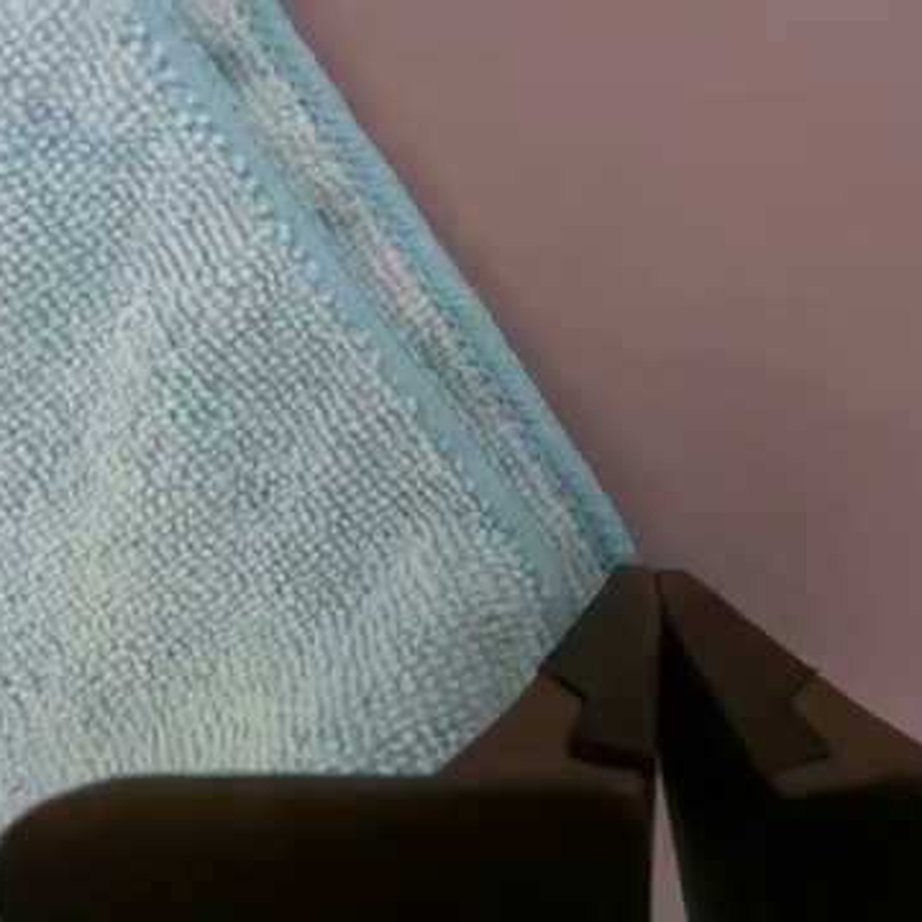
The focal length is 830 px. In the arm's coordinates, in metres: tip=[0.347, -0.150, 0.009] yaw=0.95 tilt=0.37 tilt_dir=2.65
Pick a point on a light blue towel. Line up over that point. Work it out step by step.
Light blue towel: at (183, 523)
Going straight down, the gripper lands at: (642, 594)
Error right in the picture ≈ -0.066 m
Error up in the picture ≈ 0.009 m
Picture right, in the arm's axes = (cos(yaw), sin(yaw)) = (cos(0.95), sin(0.95)) = (0.582, 0.813)
Picture up, in the arm's axes = (-sin(yaw), cos(yaw)) = (-0.813, 0.582)
Move = error right × picture right + error up × picture up = -0.066 × (0.582, 0.813) + 0.009 × (-0.813, 0.582) = (-0.046, -0.048) m
Goal = tip + move = (0.347, -0.150) + (-0.046, -0.048) = (0.301, -0.198) m
Length of the move = √((-0.046)² + (-0.048)²) = 0.066 m
Lined up to begin with (within 0.02 m)? 0.066 ≥ 0.02, so no
